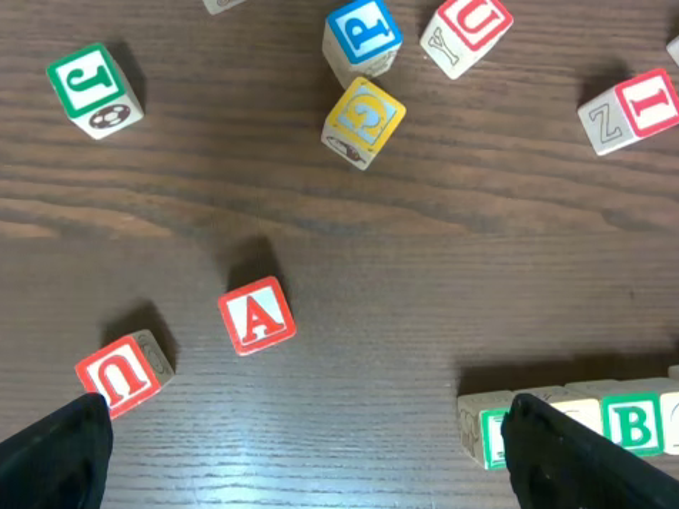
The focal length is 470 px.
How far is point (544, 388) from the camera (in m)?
0.247
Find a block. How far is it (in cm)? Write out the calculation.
Location: (256, 314)
Edges: (244, 285), (269, 346)
Size in the image = sqrt((269 - 244)^2 + (346 - 285)^2) = 66 px
Real size: about 3.1 cm
Distance = focal length * real size / size in the image = 470 * 3.1 / 66 = 22.1 cm
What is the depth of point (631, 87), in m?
0.234
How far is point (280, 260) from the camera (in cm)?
25.2
